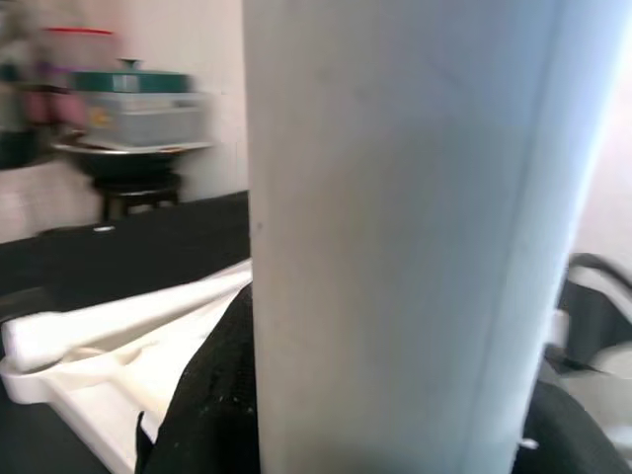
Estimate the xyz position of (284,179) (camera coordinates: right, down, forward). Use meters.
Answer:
(-0.004, -0.007, 0.051)

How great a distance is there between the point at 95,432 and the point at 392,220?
0.360 m

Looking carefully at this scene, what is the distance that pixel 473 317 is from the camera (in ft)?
0.173

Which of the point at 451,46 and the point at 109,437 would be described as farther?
the point at 109,437

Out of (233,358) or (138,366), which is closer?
(233,358)

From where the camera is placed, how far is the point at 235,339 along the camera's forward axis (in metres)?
0.069

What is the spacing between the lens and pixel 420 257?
0.049 meters

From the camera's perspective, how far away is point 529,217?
0.161 feet

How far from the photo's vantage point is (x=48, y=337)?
0.377m

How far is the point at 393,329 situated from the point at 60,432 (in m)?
0.379

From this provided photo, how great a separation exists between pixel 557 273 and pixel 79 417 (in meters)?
0.381

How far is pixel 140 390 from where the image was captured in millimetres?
335

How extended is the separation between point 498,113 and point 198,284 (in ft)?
1.515

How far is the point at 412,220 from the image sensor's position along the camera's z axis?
0.048m

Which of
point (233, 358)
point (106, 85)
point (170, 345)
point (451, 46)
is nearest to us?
point (451, 46)

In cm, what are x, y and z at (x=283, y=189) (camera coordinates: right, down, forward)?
(-0.5, -0.6, 5.2)

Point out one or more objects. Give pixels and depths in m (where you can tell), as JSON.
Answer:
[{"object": "leg", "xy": [395, 238], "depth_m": 0.049}, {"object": "dark stool", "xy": [133, 189]}]

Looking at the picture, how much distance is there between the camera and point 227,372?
0.211 ft
